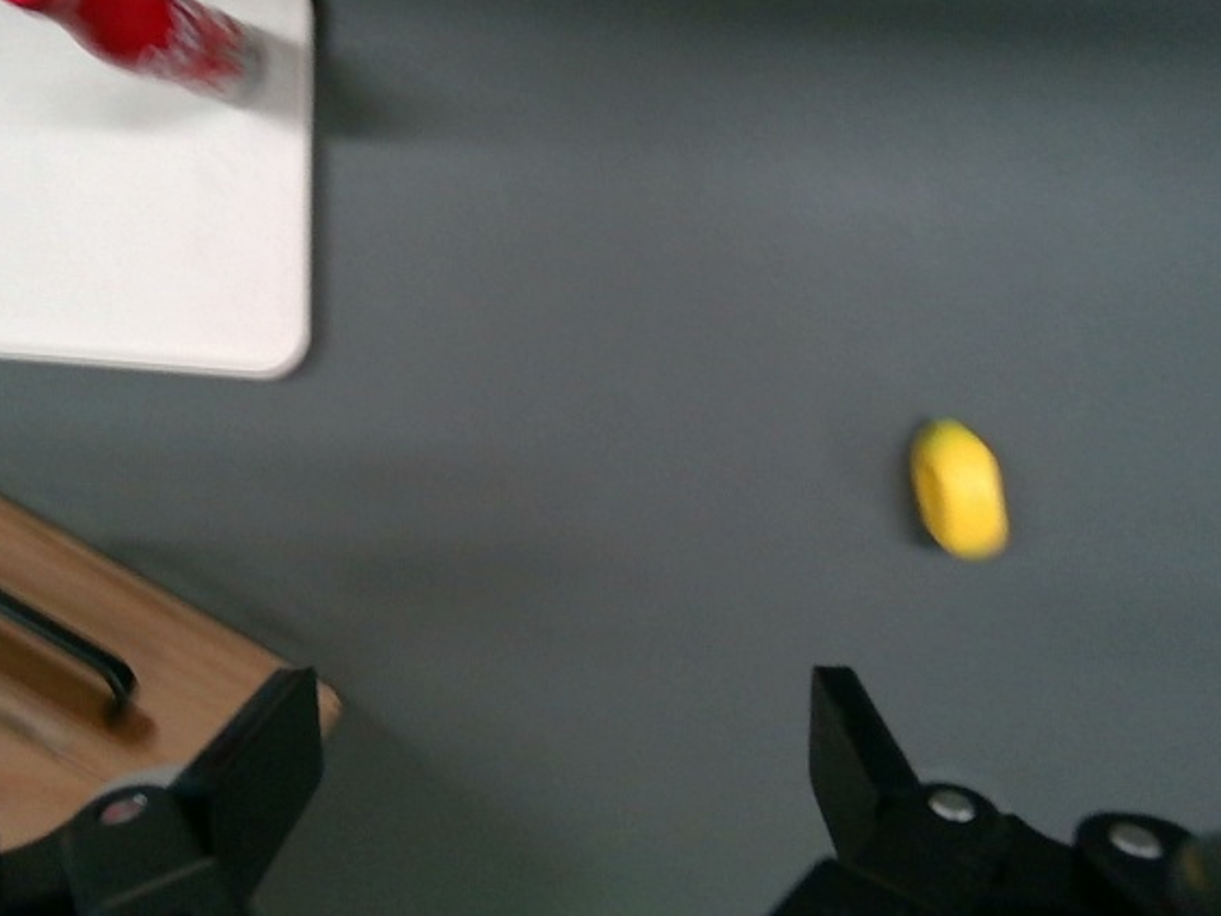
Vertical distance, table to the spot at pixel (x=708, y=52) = 0 millimeters
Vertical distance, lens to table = 551 millimeters
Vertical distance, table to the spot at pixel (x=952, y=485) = 46 millimeters
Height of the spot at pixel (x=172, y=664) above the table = 58 millimeters
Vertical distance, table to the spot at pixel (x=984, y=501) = 50 millimeters
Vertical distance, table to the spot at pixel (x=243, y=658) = 20 millimeters
